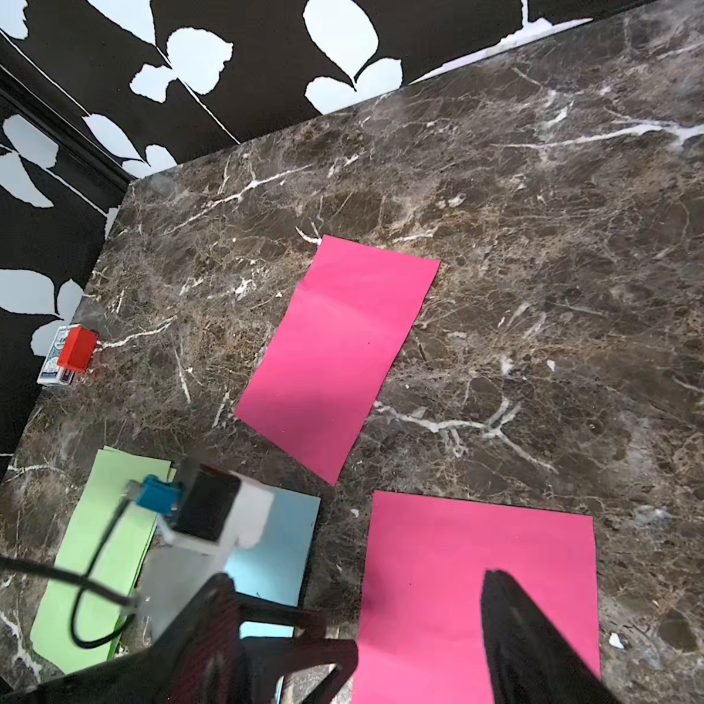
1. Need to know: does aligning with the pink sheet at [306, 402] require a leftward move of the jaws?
yes
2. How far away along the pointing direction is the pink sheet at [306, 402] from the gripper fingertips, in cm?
25.9 centimetres or so.
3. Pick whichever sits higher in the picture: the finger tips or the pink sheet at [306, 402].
In the picture, the pink sheet at [306, 402] appears higher than the finger tips.
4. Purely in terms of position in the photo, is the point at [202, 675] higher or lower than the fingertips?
In the photo, the point at [202, 675] appears lower than the fingertips.
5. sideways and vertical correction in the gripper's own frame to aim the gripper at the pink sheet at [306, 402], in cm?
Move the gripper 4.7 centimetres to the left and 11.3 centimetres down.
